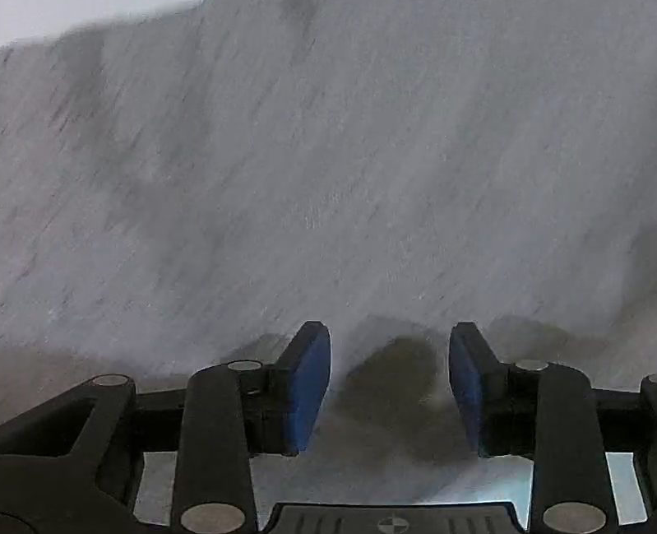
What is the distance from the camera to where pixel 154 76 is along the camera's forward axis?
9.28 inches

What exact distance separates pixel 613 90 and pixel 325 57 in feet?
0.386

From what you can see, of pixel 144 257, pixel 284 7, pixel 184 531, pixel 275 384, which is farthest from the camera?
pixel 284 7

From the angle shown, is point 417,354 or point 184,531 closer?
point 184,531

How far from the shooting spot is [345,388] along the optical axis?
0.161m

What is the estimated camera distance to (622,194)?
190mm

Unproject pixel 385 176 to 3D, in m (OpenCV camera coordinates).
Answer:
(0.019, -0.031, 0.202)

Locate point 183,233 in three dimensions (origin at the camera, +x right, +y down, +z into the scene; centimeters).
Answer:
(-5.0, -1.1, 20.2)

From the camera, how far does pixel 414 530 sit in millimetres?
63

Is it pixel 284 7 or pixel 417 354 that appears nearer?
pixel 417 354

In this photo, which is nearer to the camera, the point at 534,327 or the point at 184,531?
the point at 184,531

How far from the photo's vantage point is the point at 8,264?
8.02 inches

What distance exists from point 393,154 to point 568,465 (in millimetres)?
149

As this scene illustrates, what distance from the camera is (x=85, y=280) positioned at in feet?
0.649

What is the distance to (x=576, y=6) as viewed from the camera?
0.236 metres

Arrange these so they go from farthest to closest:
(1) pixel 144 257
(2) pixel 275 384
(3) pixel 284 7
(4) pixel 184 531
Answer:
(3) pixel 284 7 > (1) pixel 144 257 > (2) pixel 275 384 > (4) pixel 184 531

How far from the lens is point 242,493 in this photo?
0.071m

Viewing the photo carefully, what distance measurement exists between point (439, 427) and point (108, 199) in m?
0.141

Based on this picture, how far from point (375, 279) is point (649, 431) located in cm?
10.8

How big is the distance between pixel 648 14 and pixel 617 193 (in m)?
0.112

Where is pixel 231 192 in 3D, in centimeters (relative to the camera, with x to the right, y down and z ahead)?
(-3.4, -2.5, 20.8)

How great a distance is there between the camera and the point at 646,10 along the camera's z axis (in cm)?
23.3

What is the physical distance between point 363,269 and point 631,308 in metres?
0.085
